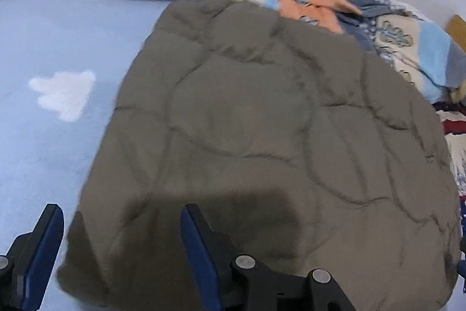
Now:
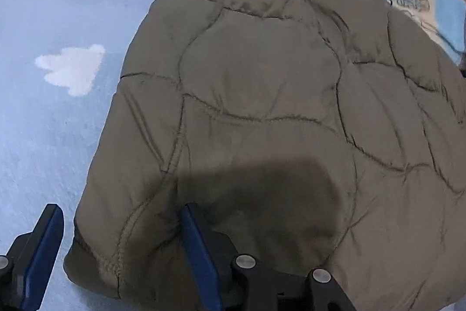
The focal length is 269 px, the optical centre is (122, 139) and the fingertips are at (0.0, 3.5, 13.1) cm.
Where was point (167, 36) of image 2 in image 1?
[157, 74]
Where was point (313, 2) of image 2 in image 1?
[293, 48]
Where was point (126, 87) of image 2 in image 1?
[118, 119]
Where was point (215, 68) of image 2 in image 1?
[198, 107]
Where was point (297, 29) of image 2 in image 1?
[276, 73]
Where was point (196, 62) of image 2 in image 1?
[182, 100]
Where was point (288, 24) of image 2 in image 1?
[268, 68]
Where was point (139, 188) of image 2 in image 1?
[124, 210]
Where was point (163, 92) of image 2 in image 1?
[152, 125]
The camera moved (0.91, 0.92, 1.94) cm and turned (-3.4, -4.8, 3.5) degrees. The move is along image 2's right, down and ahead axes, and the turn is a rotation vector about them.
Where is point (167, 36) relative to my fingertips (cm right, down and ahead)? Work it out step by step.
Same point in image 1: (157, 74)
Lens distortion: too large to triangulate
Depth by eye ≈ 16.2 cm
Right of the camera ≈ 2.9 cm
Down from the camera ≈ -6.7 cm
From the fingertips = (right, down, depth) - fingertips = (2.9, -6.7, 16.2) - (0.0, 3.5, 13.1) = (2.9, -10.2, 3.1) cm
Between the fingers? no
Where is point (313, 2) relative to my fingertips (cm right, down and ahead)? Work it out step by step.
Same point in image 1: (293, 48)
Lens distortion: too large to triangulate
Depth by eye ≈ 15.0 cm
Right of the camera ≈ 15.0 cm
Down from the camera ≈ -10.7 cm
From the fingertips = (right, down, depth) - fingertips = (15.0, -10.7, 15.0) - (0.0, 3.5, 13.1) = (15.0, -14.2, 1.9) cm
Between the fingers? no
